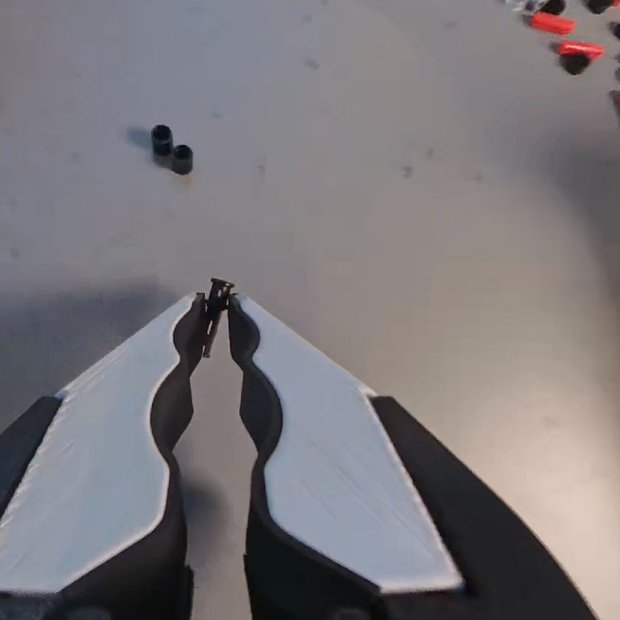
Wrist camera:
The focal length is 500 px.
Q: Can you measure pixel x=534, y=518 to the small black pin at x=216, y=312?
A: 129 millimeters
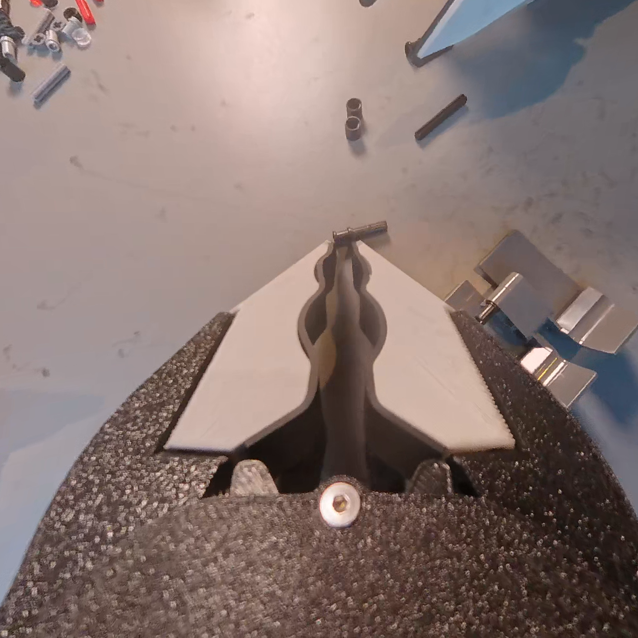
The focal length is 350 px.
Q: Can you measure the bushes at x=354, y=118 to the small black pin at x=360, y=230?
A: 54 millimeters
